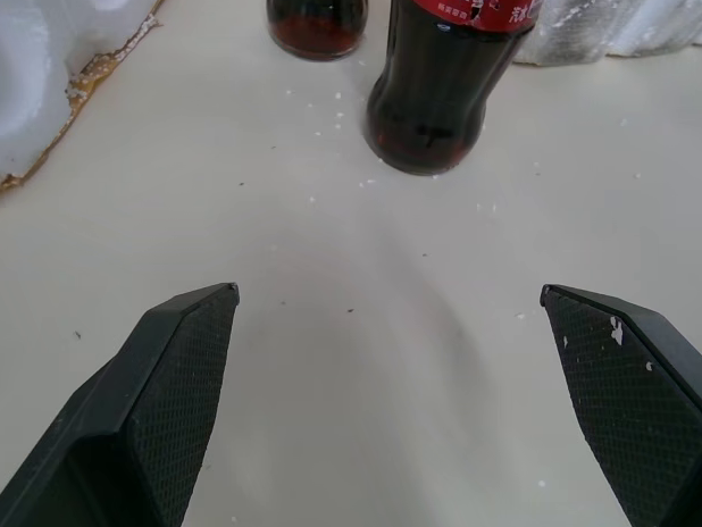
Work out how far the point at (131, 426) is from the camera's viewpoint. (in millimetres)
57 mm
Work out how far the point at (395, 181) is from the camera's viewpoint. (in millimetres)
217 mm
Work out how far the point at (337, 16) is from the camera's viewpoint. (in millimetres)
237 mm
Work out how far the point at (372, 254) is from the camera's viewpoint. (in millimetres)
192 mm
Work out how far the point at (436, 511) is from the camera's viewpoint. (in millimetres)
144 mm
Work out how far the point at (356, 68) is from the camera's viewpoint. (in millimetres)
256 mm
